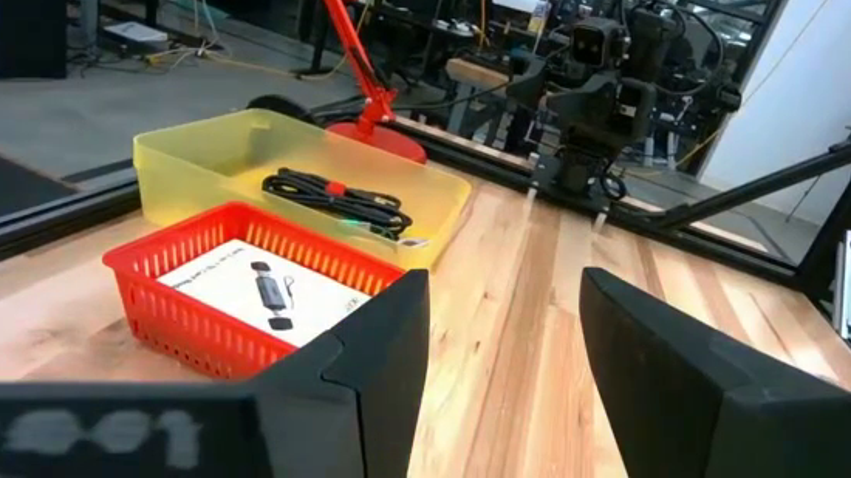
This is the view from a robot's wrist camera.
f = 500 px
Compared with the fingertips, the red basket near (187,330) sits off to the side by 16.3 cm to the left.
The range from the camera to the red basket is 27.5 cm.
